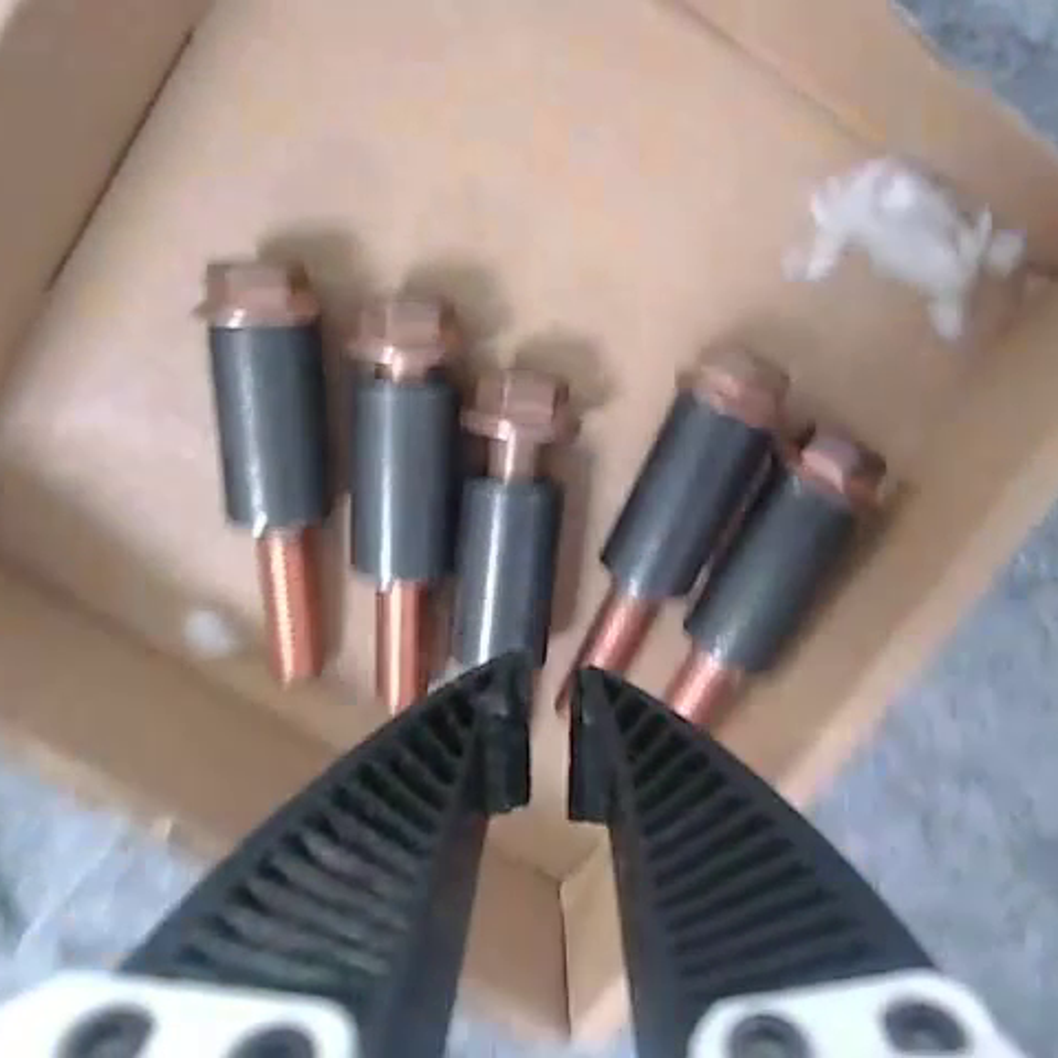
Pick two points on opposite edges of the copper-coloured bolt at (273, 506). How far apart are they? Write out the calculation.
Physical span ~ 7.5 cm
Edge pixels: (255, 260), (287, 682)
Apparent span = sqrt((287 - 255)**2 + (682 - 260)**2) = 423 px
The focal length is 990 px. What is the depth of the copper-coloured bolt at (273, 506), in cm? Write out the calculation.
Depth = focal length * physical span / apparent span = 990 * 7.5 / 423 = 17.6 cm
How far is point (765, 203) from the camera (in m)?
0.17
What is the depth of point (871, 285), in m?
0.17
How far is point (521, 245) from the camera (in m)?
0.17
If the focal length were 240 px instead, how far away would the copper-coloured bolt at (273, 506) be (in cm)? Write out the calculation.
Depth = focal length * physical span / apparent span = 240 * 7.5 / 423 = 4.3 cm
